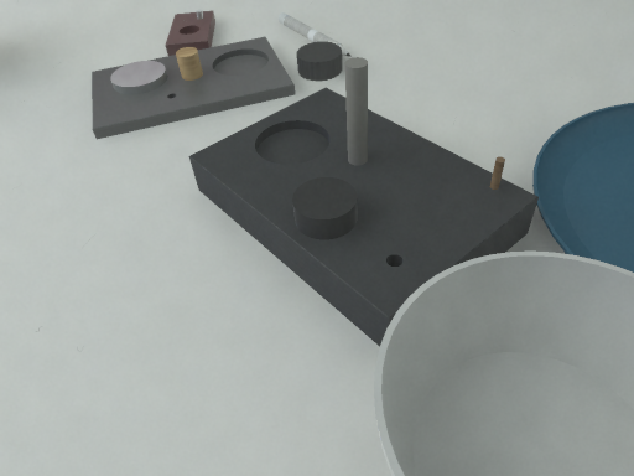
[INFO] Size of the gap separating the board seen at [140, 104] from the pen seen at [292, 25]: 30 millimetres
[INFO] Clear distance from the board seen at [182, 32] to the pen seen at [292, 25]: 59 millimetres
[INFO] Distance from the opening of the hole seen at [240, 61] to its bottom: 5 millimetres
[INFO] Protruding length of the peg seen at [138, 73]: 6 millimetres
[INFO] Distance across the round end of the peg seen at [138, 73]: 40 millimetres
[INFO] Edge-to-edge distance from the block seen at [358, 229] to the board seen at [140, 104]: 43 millimetres
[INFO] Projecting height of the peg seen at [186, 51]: 18 millimetres
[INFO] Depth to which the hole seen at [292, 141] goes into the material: 6 millimetres
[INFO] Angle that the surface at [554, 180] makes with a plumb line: 70 deg
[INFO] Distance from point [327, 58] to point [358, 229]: 192 millimetres
